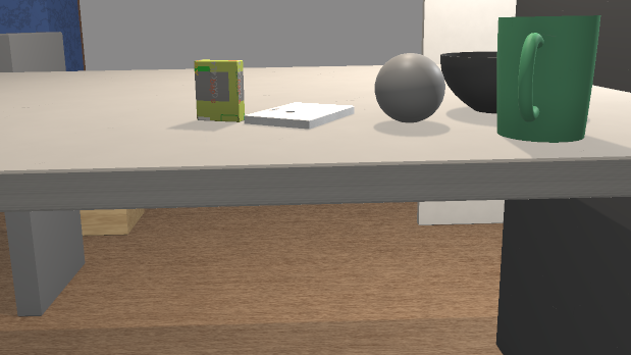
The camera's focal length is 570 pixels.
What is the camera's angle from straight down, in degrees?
About 75°
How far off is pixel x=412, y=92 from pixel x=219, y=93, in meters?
About 0.19 m
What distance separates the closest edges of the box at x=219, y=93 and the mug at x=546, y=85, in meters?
About 0.24 m
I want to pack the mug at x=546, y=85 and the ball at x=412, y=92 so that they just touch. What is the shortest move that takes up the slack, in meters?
About 0.05 m
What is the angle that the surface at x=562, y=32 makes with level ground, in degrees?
About 89°
